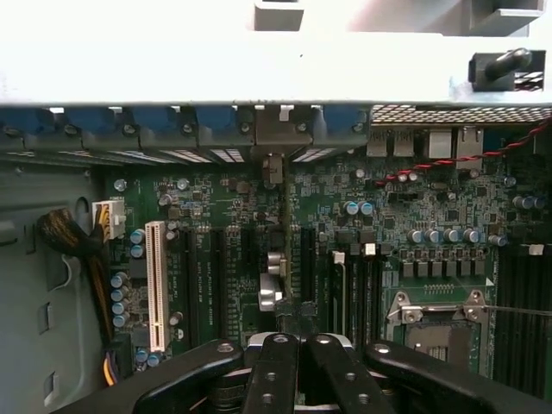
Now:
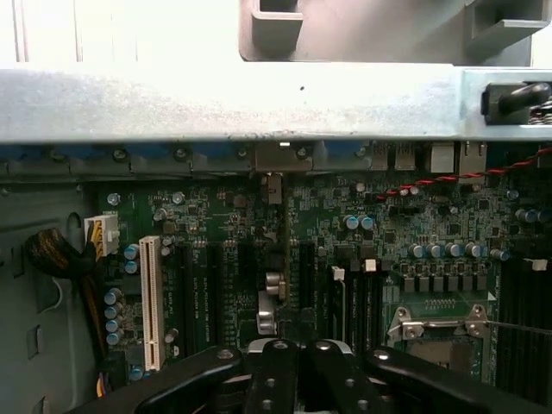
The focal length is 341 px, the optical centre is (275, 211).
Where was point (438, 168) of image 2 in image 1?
[436, 154]
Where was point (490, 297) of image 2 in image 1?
[488, 283]
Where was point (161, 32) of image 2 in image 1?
[167, 23]
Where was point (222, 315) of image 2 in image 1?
[225, 298]
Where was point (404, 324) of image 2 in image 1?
[404, 309]
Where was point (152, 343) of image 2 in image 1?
[157, 325]
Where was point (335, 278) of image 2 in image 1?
[336, 261]
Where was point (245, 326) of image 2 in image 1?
[247, 310]
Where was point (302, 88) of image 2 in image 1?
[301, 55]
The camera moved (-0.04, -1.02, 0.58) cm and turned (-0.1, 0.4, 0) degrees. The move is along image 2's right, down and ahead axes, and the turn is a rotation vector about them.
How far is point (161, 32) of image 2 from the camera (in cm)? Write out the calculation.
Match in image 1: (167, 23)
Lens distortion: small
Without the rotation = (167, 23) rotated by (0.1, -0.4, 0) degrees = (164, 22)
Disparity in y = 22 - 32 = -10 px
Pixels from centre = 22 - 211 = -189 px
Depth = (focal length × move down - pixels from centre × move ahead) / disparity = (341 × (-1.02) - (-189) × 0.58) / (-10) = (-347.82 - (-109.62)) / (-10) = -238.2 / (-10) = 23.8 cm
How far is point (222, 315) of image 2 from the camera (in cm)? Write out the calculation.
Match in image 1: (225, 298)
Lens distortion: small
Without the rotation = (225, 298) rotated by (0.1, -0.4, 0) degrees = (223, 297)
Disparity in y = 297 - 315 = -18 px
Pixels from centre = 297 - 211 = 86 px
Depth = (focal length × move down - pixels from centre × move ahead) / disparity = (341 × (-1.02) - 86 × 0.58) / (-18) = (-347.82 - 49.88) / (-18) = -397.7 / (-18) = 22.1 cm
